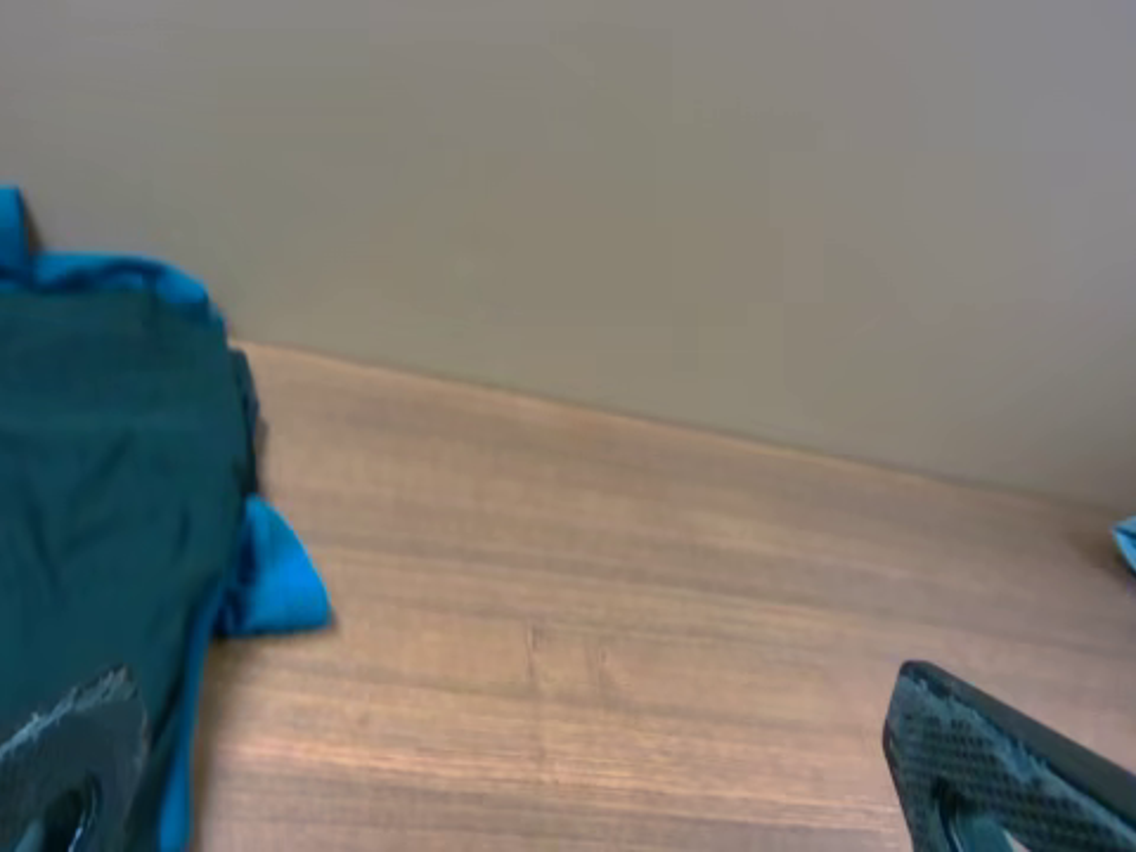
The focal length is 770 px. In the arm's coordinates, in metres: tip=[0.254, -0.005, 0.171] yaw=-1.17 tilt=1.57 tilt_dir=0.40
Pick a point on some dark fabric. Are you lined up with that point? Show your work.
Dark fabric: pixel (8, 429)
Spot straight below the gripper: below the picture
Offset right in the picture ≈ -0.208 m
Offset up in the picture ≈ 0.242 m
Picture right, in the arm's axes = (cos(yaw), sin(yaw)) = (cos(-1.17), sin(-1.17)) = (0.390, -0.921)
Picture up, in the arm's axes = (-sin(yaw), cos(yaw)) = (0.921, 0.390)
Move = offset right × picture right + offset up × picture up = -0.208 × (0.390, -0.921) + 0.242 × (0.921, 0.390) = (0.142, 0.286) m
Target = tip + move = (0.254, -0.005) + (0.142, 0.286) = (0.396, 0.281) m
Distance to move = √(0.142² + 0.286²) = 0.319 m
Lined up (within 0.02 m)? 0.319 ≥ 0.02, so no
